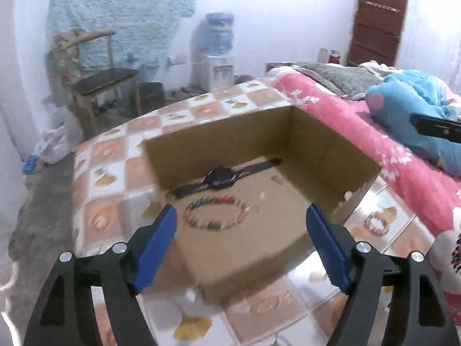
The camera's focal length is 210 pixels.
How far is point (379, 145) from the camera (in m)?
0.461
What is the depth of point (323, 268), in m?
0.249
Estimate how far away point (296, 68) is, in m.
0.808
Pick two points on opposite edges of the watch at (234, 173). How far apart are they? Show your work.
True size ~ 21.7 cm
Endpoints: (172, 188), (281, 163)
Apparent size = sqrt((281 - 172)**2 + (188 - 163)**2) = 112 px
